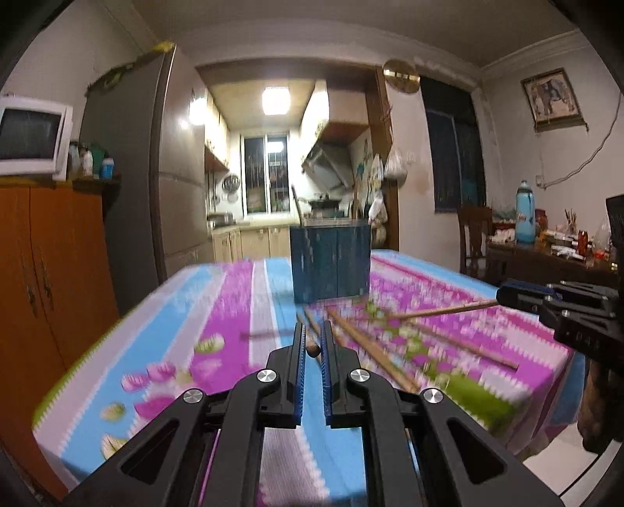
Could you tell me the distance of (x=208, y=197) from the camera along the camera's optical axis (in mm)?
3264

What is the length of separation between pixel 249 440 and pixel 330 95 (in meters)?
2.192

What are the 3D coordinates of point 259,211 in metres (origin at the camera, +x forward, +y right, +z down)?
(3.704, -0.818, -0.857)

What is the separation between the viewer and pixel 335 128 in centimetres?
187.5

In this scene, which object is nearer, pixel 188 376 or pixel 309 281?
pixel 188 376

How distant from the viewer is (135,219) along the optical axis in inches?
31.27

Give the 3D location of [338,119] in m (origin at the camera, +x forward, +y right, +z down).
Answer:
(1.719, 0.226, -1.206)

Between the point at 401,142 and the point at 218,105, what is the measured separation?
2196 millimetres

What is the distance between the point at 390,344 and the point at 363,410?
23.7cm

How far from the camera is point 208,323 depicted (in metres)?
0.353

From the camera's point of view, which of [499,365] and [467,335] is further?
[467,335]

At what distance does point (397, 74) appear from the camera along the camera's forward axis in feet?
4.607

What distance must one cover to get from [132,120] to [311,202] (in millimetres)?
2036

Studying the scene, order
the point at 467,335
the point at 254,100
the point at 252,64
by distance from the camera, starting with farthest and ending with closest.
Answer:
the point at 254,100, the point at 252,64, the point at 467,335

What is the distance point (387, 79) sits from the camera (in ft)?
4.655

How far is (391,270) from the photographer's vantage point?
2.023 feet

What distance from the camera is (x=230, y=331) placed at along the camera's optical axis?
0.326m

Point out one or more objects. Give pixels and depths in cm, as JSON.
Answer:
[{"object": "worktop", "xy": [218, 323], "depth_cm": 35.1}]
